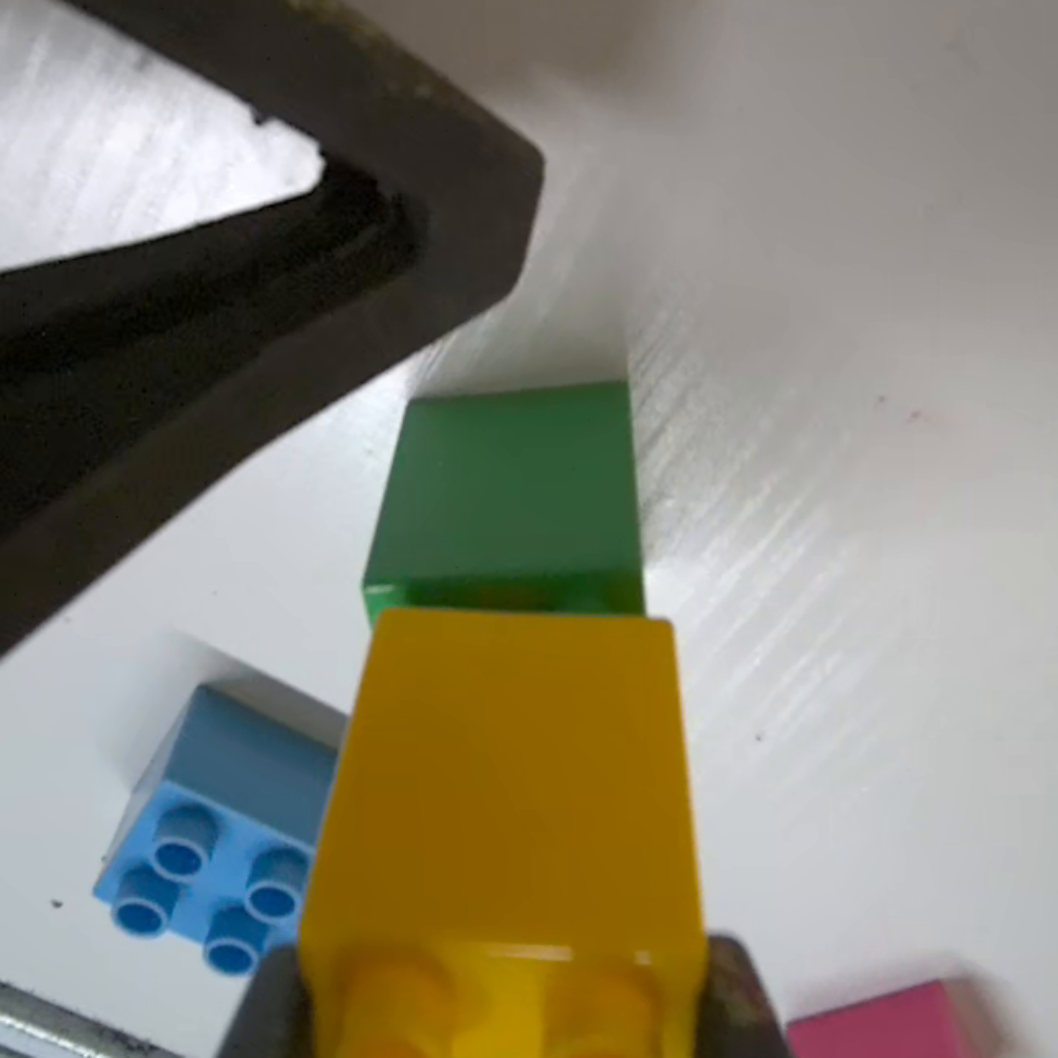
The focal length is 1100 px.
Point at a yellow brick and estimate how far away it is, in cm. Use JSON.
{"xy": [506, 935], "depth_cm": 8.4}
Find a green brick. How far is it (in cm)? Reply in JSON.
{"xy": [506, 506], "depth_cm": 13.4}
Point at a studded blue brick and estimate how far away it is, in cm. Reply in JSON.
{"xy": [212, 860], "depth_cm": 17.3}
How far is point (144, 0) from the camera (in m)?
0.070
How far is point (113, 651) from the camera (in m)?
0.176
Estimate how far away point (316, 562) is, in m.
0.167
